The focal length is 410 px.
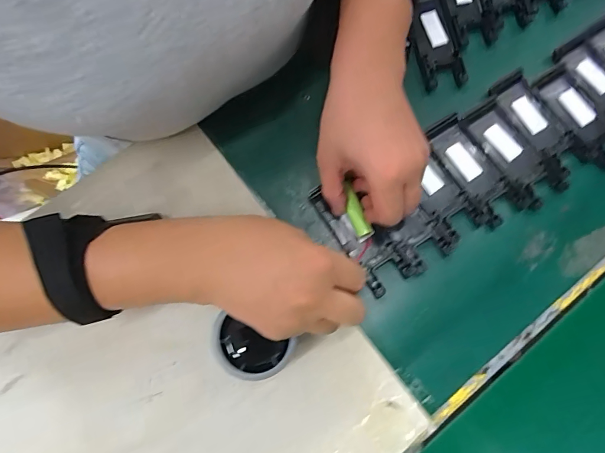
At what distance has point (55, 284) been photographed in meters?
0.25

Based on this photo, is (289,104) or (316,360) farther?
(289,104)

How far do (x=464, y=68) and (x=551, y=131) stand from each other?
98 millimetres

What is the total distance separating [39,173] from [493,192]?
929mm

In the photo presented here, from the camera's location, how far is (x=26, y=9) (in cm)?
17.5

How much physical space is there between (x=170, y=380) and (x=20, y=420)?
12.0 cm

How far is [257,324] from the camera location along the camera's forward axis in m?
0.25

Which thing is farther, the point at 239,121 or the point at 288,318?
the point at 239,121

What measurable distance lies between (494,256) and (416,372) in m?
0.12

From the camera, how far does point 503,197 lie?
0.35m

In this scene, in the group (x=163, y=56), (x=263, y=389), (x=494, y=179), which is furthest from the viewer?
(x=494, y=179)

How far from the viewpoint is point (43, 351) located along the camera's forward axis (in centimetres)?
34.0

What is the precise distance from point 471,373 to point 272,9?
30.7 cm

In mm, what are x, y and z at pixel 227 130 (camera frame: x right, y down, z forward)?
(-67, -87, 368)

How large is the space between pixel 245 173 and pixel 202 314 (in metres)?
0.13

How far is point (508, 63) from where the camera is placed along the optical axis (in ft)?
1.27

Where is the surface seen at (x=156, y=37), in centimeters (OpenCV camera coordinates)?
(-7.5, -9.8, 21.1)

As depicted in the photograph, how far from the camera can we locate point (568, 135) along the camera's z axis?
361mm

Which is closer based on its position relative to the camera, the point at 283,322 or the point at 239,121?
the point at 283,322

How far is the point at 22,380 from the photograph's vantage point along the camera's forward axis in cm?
33.4

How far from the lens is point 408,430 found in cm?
31.7

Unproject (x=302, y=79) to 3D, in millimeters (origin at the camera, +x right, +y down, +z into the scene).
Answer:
(0, -135, 372)

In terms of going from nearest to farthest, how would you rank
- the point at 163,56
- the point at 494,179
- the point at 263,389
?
1. the point at 163,56
2. the point at 263,389
3. the point at 494,179
